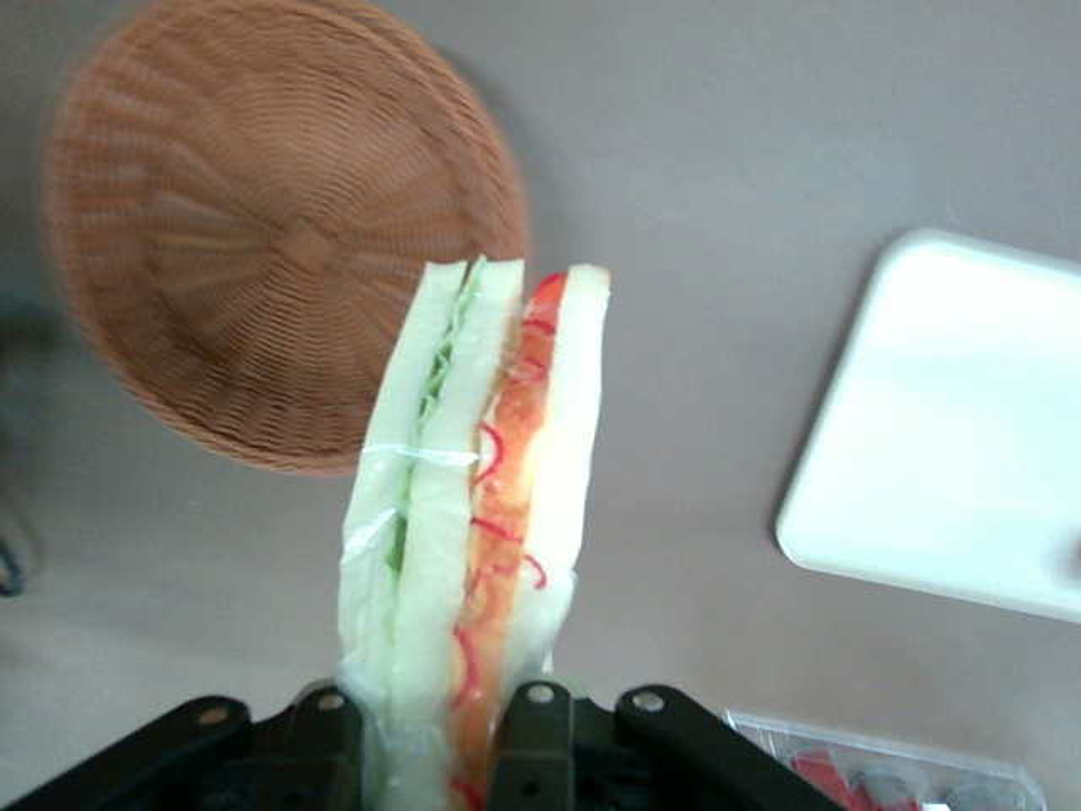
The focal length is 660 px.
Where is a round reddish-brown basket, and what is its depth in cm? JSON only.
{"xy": [264, 164], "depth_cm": 42.2}
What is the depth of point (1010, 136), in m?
0.426
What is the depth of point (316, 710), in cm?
10.8
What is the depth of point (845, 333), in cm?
47.2
